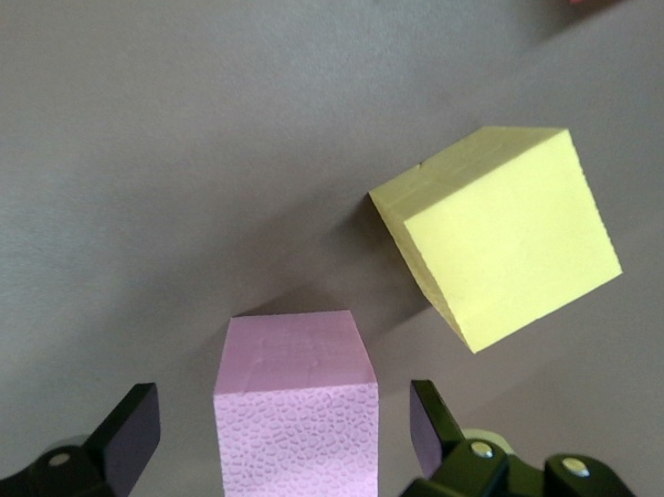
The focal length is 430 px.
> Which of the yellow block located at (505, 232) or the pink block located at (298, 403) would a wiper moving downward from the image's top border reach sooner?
the yellow block
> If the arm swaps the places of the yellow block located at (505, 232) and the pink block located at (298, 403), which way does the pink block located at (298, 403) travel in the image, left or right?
right
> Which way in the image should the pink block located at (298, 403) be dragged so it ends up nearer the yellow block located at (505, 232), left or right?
right
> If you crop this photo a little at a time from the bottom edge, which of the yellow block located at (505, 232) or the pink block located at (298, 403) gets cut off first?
the pink block
